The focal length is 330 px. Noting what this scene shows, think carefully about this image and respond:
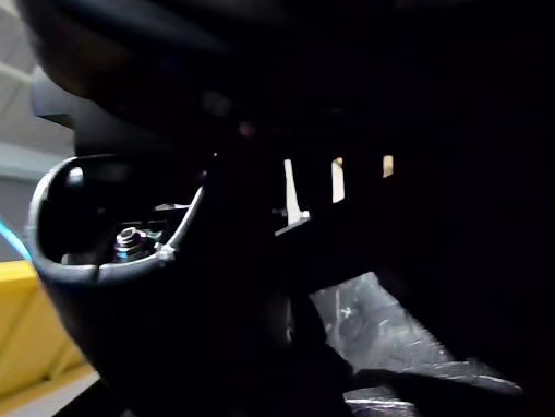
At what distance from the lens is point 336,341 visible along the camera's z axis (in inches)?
4.07

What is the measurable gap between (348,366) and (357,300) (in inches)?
0.80

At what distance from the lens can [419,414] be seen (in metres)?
0.086

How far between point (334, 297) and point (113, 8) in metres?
0.110

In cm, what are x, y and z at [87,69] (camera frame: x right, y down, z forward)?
(-3.1, -2.3, 5.7)

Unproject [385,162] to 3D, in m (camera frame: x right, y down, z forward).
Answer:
(0.028, -0.012, 0.083)

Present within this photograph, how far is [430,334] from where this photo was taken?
0.300 feet

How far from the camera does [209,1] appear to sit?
1.82 inches

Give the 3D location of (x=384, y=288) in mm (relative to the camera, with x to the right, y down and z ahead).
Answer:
(31, 23, 92)

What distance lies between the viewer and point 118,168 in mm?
68

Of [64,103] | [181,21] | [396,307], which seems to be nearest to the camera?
[181,21]

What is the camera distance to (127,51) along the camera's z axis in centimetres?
5.2

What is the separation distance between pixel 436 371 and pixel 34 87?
139mm

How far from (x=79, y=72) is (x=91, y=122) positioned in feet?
0.041

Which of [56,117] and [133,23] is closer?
[133,23]

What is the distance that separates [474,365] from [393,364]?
0.023 m

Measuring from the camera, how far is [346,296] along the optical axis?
12.7cm

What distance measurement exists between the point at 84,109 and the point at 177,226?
0.034 metres

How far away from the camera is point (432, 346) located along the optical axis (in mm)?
96

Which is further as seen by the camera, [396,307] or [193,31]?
[396,307]

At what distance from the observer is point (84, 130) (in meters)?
0.070

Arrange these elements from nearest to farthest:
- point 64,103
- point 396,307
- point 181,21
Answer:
1. point 181,21
2. point 64,103
3. point 396,307

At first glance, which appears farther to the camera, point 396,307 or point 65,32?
point 396,307
